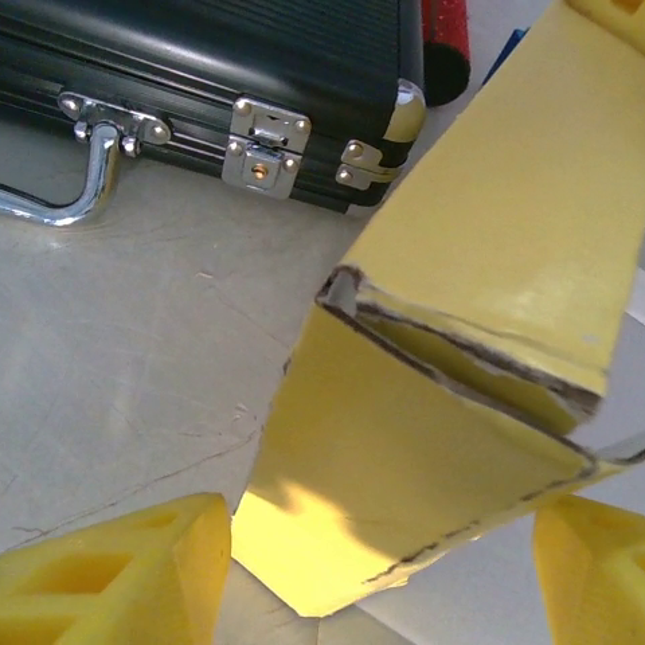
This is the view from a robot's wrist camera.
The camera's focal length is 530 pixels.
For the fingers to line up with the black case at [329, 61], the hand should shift 1.7 cm to the left.
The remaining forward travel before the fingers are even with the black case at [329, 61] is 13.0 cm.
